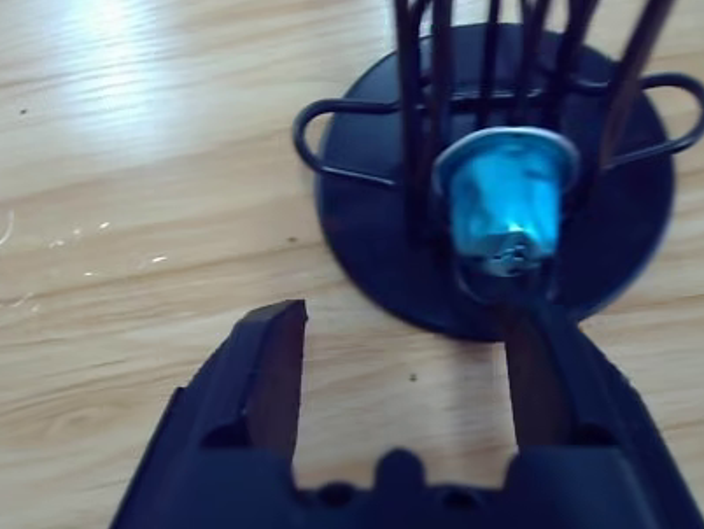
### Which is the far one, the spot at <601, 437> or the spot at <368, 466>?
The spot at <368, 466> is farther.

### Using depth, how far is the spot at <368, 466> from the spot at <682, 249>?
Best guess: 0.115 m.

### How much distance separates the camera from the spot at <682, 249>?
Looks like 0.152 m.

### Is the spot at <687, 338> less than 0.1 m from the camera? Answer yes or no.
No.

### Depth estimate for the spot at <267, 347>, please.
Maybe 0.089 m.

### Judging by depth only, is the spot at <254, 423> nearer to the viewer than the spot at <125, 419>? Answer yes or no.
Yes.

